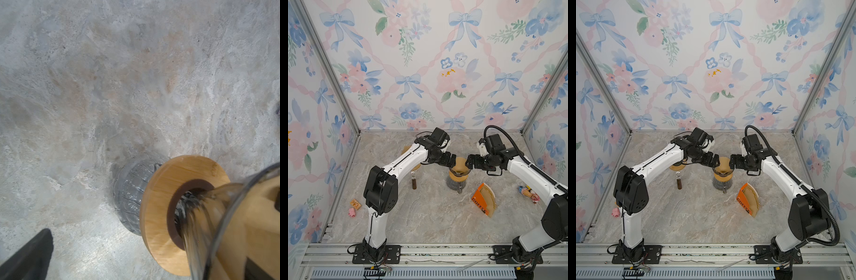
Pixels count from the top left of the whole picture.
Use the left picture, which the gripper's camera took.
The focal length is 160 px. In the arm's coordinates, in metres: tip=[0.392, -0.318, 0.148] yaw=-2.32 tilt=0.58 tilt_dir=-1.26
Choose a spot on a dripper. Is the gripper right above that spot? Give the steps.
Dripper: at (157, 197)
Where the gripper would land: (99, 187)
Error right in the image ≈ 0.034 m
Error up in the image ≈ 0.011 m (as if seen from straight overhead; perspective puts the point's pixel below the landing spot)
Image right, in the arm's axes = (cos(yaw), sin(yaw)) = (cos(-2.32), sin(-2.32)) = (-0.681, -0.732)
Image up, in the arm's axes = (-sin(yaw), cos(yaw)) = (0.732, -0.681)
Move = error right × image right + error up × image up = 0.034 × (-0.681, -0.732) + 0.011 × (0.732, -0.681) = (-0.015, -0.032) m
New position = tip + move = (0.392, -0.318) + (-0.015, -0.032) = (0.377, -0.350) m
Length of the move = √((-0.015)² + (-0.032)²) = 0.035 m
Lined up (within 0.02 m)? 0.035 ≥ 0.02, so no
